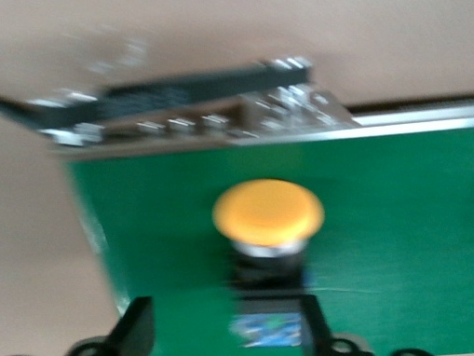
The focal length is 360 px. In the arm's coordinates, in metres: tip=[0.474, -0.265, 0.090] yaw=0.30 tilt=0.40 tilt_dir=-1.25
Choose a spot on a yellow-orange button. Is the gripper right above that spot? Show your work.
Yellow-orange button: pixel (267, 218)
Where the gripper would land: (228, 280)
Gap right in the image ≈ 0.020 m
Gap up in the image ≈ 0.041 m
Image right, in the arm's axes = (cos(yaw), sin(yaw)) = (cos(0.30), sin(0.30)) = (0.955, 0.296)
Image up, in the arm's axes = (-sin(yaw), cos(yaw)) = (-0.296, 0.955)
Move = gap right * image right + gap up * image up = 0.020 * (0.955, 0.296) + 0.041 * (-0.296, 0.955) = (0.007, 0.045) m
New position = tip + move = (0.474, -0.265) + (0.007, 0.045) = (0.481, -0.220) m
Length of the move = sqrt(0.007^2 + 0.045^2) = 0.046 m
Lined up (within 0.02 m)? 0.046 >= 0.02, so no
